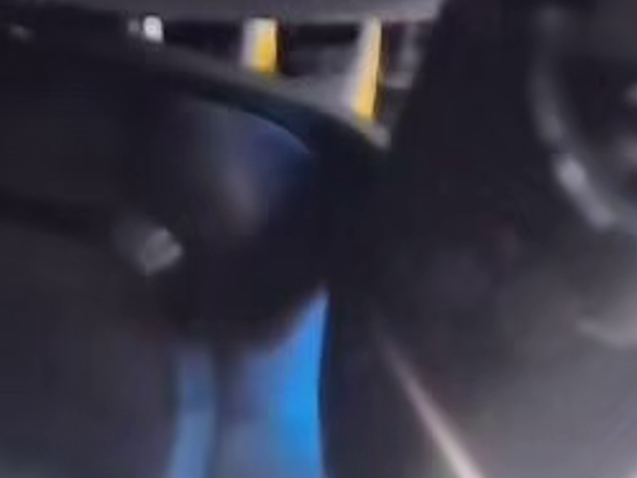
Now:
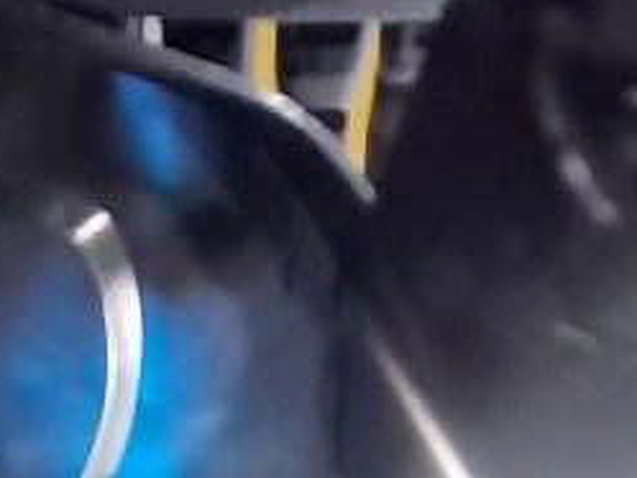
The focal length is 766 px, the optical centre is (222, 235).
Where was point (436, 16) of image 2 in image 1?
on the gripper
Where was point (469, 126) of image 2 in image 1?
on the gripper
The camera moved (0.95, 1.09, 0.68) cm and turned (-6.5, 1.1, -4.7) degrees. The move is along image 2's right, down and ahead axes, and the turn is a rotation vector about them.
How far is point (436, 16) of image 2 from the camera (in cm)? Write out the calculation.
Match in image 1: it moves with the camera, so can't triangulate
Estimated depth: about 6.5 cm
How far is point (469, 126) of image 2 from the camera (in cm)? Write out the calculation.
Match in image 1: it moves with the camera, so can't triangulate
Estimated depth: about 6.1 cm
